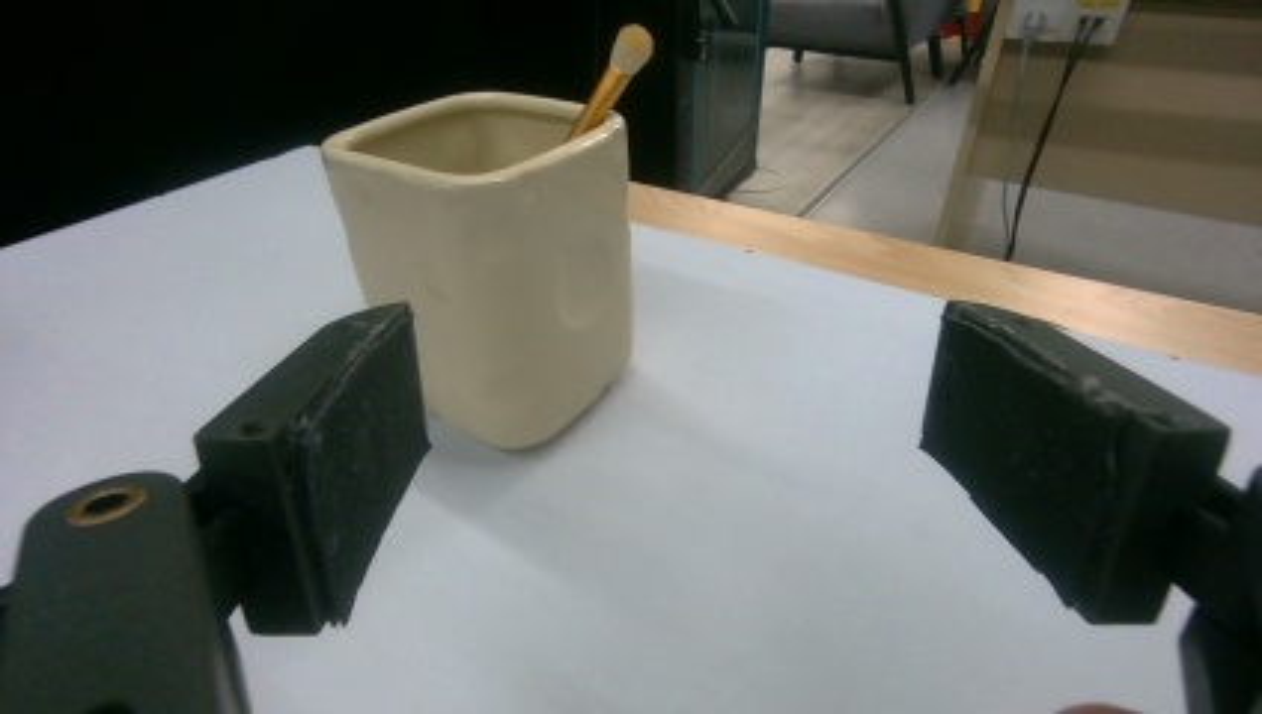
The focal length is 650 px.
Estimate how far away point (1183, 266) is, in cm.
165.9
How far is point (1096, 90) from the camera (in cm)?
117.1
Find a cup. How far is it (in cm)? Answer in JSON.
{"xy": [480, 200], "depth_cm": 17.8}
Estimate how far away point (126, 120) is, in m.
0.954
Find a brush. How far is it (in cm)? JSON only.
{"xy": [632, 46], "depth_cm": 21.0}
